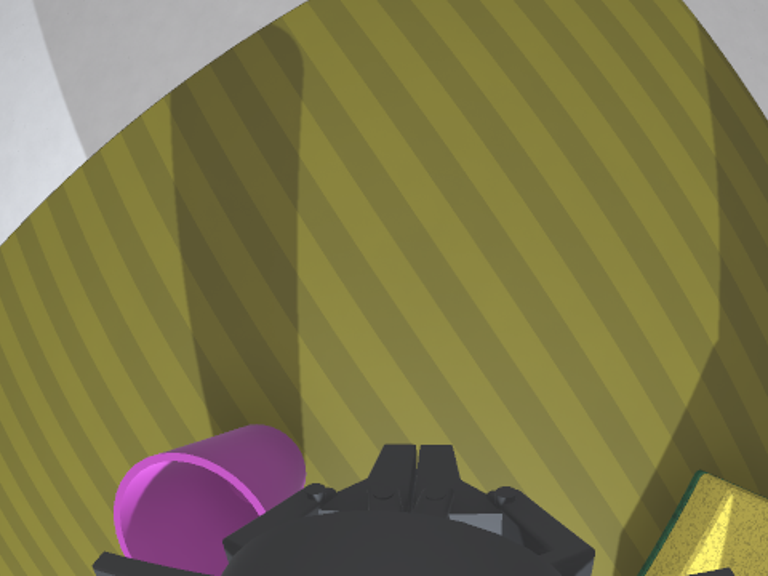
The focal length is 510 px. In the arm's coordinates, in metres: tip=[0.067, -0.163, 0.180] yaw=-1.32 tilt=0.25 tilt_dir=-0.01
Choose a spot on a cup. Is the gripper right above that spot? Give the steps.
Cup: pixel (202, 503)
Spot straight below the gripper: (419, 395)
Gap right in the image ≈ -0.102 m
Gap up in the image ≈ -0.049 m
Image right, in the arm's axes = (cos(yaw), sin(yaw)) = (cos(-1.32), sin(-1.32)) = (0.248, -0.969)
Image up, in the arm's axes = (-sin(yaw), cos(yaw)) = (0.969, 0.248)
Move = gap right × image right + gap up × image up = -0.102 × (0.248, -0.969) + (-0.049) × (0.969, 0.248) = (-0.073, 0.087) m
Goal = tip + move = (0.067, -0.163) + (-0.073, 0.087) = (-0.006, -0.076) m
Distance to move = √((-0.073)² + 0.087²) = 0.114 m
Lined up (within 0.02 m)? 0.114 ≥ 0.02, so no
